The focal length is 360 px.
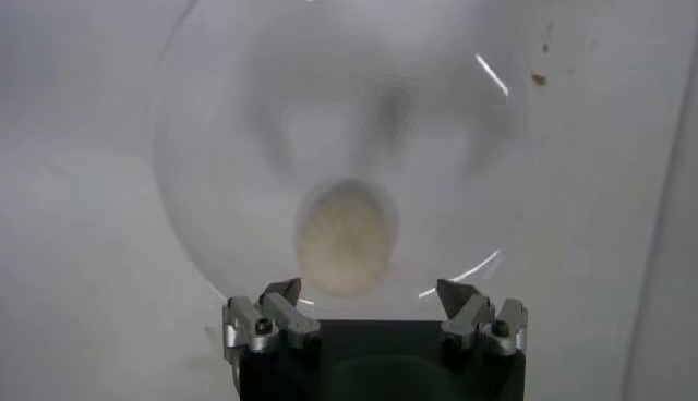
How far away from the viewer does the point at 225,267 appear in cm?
28.1

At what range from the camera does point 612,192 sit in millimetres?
337

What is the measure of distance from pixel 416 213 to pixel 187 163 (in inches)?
7.58

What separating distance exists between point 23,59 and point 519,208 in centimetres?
41.8

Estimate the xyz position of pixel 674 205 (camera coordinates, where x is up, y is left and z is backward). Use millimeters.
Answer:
(-3, -300, -330)

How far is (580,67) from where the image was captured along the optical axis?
0.32m

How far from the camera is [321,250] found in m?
0.30

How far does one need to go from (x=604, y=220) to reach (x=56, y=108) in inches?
19.13

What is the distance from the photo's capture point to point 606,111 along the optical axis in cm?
32.6

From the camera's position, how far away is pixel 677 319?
326mm

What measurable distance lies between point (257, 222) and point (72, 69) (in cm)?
18.5

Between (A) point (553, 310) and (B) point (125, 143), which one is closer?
(B) point (125, 143)

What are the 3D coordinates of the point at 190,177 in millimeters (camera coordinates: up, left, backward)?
(20, 128, -279)

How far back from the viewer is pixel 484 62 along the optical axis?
290mm

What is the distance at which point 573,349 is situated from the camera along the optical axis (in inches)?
14.03

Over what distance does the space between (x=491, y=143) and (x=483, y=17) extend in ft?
0.33

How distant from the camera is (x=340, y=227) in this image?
0.31m

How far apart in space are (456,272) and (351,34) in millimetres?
218

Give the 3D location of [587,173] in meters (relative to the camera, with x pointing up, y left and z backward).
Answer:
(0.026, -0.219, -0.331)

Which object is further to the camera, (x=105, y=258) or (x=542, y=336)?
(x=542, y=336)
